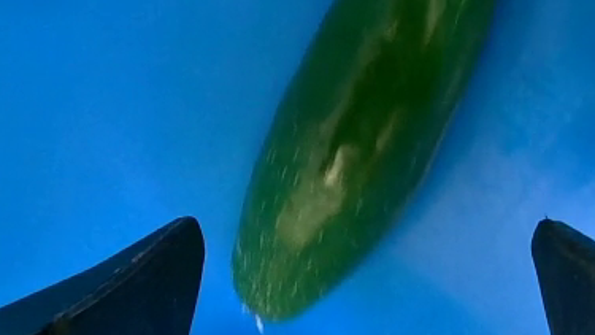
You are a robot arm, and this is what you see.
- how far r the fingers from the cucumber seen at (380, 75)
- About 44 mm.
